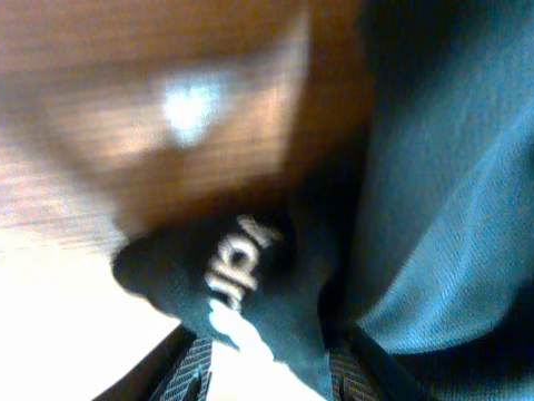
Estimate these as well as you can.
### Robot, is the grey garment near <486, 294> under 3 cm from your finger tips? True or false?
false

